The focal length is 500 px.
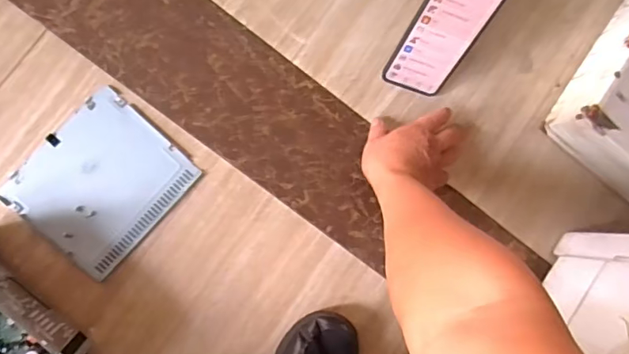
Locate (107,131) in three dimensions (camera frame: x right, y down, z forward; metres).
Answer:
(-0.250, -0.054, 0.586)

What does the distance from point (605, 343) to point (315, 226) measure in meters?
0.331

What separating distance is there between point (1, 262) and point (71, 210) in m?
0.096

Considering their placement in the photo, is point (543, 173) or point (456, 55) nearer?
point (456, 55)

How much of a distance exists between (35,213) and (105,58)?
203 mm

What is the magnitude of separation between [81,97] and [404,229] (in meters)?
0.415

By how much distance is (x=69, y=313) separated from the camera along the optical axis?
0.558 metres

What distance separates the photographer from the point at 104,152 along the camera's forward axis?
585 millimetres

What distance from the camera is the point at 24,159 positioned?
22.11 inches

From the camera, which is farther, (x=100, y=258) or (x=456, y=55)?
(x=456, y=55)

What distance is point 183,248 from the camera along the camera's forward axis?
23.24 inches

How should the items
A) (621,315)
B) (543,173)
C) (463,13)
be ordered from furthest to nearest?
(543,173) → (463,13) → (621,315)

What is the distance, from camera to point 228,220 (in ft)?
1.985

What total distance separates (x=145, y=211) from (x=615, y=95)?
1.924ft

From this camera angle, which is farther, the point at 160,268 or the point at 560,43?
the point at 560,43

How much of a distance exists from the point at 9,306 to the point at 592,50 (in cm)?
79.3

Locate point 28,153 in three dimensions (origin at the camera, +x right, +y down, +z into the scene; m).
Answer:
(-0.336, -0.028, 0.564)

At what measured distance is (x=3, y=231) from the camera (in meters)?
0.547

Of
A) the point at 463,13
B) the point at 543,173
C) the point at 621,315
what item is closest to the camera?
the point at 621,315

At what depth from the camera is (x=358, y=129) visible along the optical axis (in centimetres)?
65.3

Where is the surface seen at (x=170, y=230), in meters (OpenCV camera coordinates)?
(-0.175, 0.065, 0.588)

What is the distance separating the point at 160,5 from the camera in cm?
61.6

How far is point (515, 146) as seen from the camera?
703 mm
